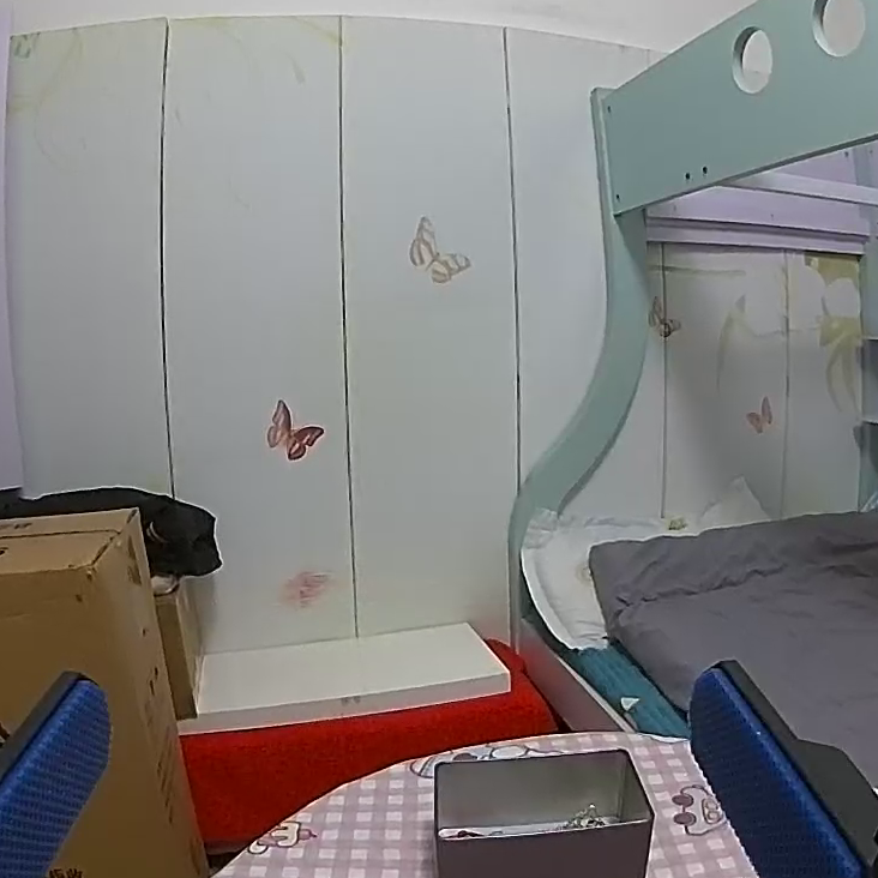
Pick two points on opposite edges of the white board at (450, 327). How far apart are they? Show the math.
Actual size: about 37.7 cm
Edges: (347, 329), (513, 326)
Size in the image = sqrt((513 - 347)^2 + (329 - 326)^2) = 166 px
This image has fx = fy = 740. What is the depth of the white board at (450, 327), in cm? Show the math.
Depth = focal length * actual size / size in the image = 740 * 37.7 / 166 = 168.1 cm
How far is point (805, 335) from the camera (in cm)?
180.2
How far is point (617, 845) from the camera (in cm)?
41.3
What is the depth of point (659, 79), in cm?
131.1
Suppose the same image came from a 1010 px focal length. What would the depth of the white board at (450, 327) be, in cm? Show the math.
Depth = focal length * actual size / size in the image = 1010 * 37.7 / 166 = 229.4 cm
